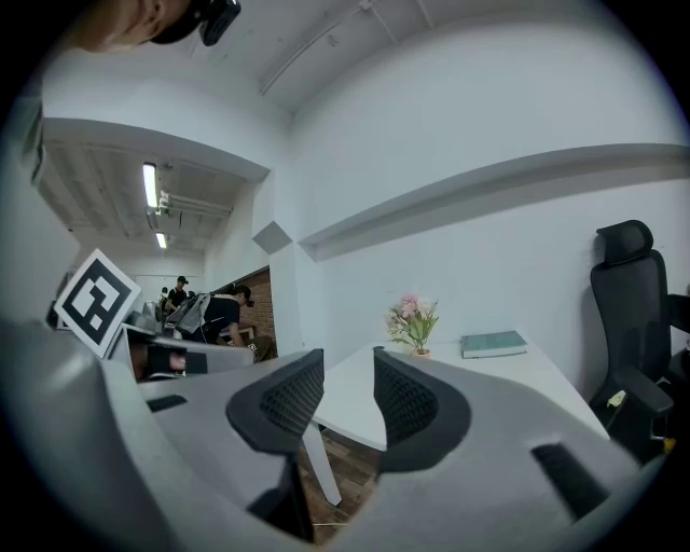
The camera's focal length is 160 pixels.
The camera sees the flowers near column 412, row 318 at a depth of 16.5 inches.
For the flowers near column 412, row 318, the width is 5.4 inches.
